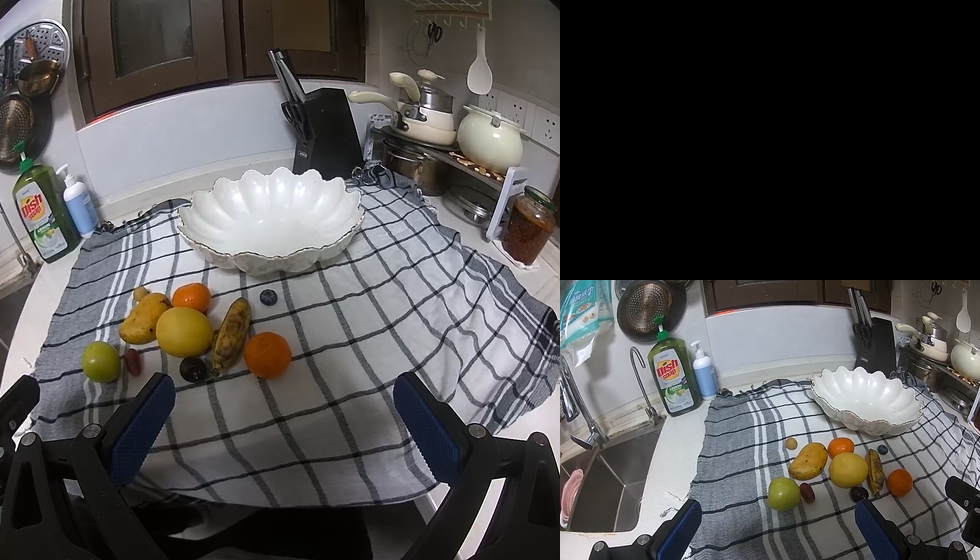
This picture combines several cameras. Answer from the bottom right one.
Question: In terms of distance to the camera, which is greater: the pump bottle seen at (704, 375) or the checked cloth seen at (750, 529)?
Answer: The pump bottle.

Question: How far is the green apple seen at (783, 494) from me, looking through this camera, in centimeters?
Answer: 23.9 cm.

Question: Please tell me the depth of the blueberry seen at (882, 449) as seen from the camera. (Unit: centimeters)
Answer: 32.1 cm.

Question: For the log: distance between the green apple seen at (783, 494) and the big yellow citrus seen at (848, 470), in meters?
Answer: 0.100 m.

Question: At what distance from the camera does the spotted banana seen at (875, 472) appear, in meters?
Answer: 0.269 m.

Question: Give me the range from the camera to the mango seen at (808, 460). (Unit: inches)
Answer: 11.4 in.

